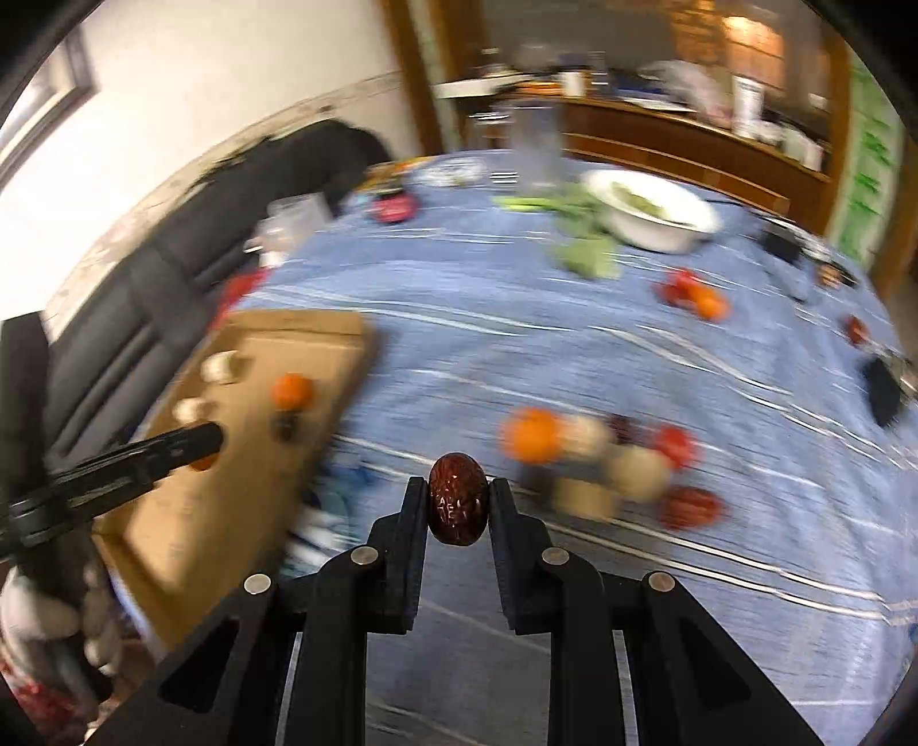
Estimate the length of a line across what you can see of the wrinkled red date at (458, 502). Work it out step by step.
Physical size ≈ 3.3 cm
Edges: (458, 452), (458, 546)
Size in the image = 546 - 452 = 94 px
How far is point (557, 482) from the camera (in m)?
0.195
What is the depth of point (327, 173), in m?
1.021
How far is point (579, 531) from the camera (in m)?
0.189
